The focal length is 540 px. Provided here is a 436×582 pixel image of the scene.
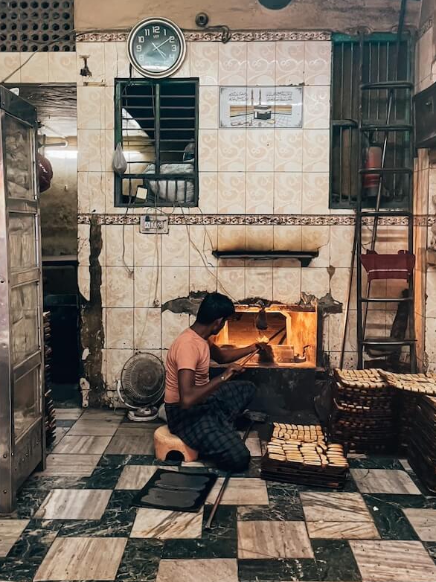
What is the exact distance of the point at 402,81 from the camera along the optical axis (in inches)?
215

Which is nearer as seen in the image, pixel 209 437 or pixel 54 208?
pixel 209 437

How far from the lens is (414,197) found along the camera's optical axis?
5.67 m

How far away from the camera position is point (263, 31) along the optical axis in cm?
550

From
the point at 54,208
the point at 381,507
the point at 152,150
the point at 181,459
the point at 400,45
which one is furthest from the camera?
the point at 54,208

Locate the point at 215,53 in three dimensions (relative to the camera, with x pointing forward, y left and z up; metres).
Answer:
(5.54, 0.03, 2.50)

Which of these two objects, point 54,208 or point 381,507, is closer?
point 381,507

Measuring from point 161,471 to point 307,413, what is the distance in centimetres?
189

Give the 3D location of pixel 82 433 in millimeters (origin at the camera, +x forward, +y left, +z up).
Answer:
(5220, 1292, -1348)

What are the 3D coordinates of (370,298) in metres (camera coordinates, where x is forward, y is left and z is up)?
(5.72, -1.62, -0.07)

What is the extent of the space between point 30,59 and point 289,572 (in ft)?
17.4

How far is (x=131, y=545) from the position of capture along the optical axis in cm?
335

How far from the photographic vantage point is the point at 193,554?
3254mm

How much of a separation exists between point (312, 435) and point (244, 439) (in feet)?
1.90

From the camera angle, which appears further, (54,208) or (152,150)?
(54,208)

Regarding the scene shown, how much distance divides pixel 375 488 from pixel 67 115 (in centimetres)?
609

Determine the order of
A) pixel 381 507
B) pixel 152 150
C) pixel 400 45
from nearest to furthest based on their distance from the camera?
pixel 381 507 < pixel 400 45 < pixel 152 150

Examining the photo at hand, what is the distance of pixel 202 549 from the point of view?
10.8ft

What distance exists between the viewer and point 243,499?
154 inches

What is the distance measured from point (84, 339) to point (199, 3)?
377 cm

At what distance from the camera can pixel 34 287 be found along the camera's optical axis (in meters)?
4.31

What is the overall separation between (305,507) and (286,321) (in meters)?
2.51

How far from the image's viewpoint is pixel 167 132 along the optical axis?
5.95 metres
